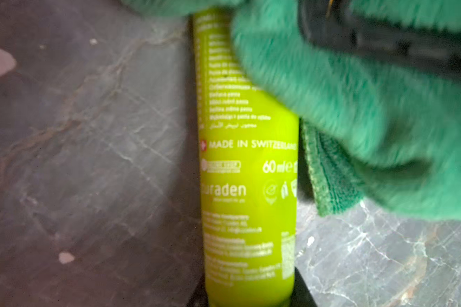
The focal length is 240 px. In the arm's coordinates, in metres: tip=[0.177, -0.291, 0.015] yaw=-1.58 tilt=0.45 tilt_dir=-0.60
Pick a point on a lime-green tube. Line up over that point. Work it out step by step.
Lime-green tube: pixel (248, 129)
Where the gripper would land: (250, 280)
Gap right in the picture ≈ -0.005 m
Gap up in the picture ≈ 0.057 m
Picture right, in the arm's axes = (cos(yaw), sin(yaw)) = (cos(-1.58), sin(-1.58)) = (-0.009, -1.000)
Picture up, in the arm's axes = (-sin(yaw), cos(yaw)) = (1.000, -0.009)
Move = gap right · picture right + gap up · picture up = -0.005 · (-0.009, -1.000) + 0.057 · (1.000, -0.009) = (0.057, 0.004) m
Target = tip + move = (0.177, -0.291) + (0.057, 0.004) = (0.234, -0.287) m
Distance to move = √(0.057² + 0.004²) = 0.057 m
Lined up already (within 0.02 m)? 0.057 ≥ 0.02, so no
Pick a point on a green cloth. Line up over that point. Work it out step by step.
Green cloth: pixel (443, 150)
Where the gripper would land: (250, 280)
Gap right in the picture ≈ 0.052 m
Gap up in the picture ≈ 0.051 m
Picture right, in the arm's axes = (cos(yaw), sin(yaw)) = (cos(-1.58), sin(-1.58)) = (-0.009, -1.000)
Picture up, in the arm's axes = (-sin(yaw), cos(yaw)) = (1.000, -0.009)
Move = gap right · picture right + gap up · picture up = 0.052 · (-0.009, -1.000) + 0.051 · (1.000, -0.009) = (0.051, -0.052) m
Target = tip + move = (0.177, -0.291) + (0.051, -0.052) = (0.228, -0.343) m
Distance to move = √(0.051² + (-0.052)²) = 0.073 m
Lined up already (within 0.02 m)? 0.073 ≥ 0.02, so no
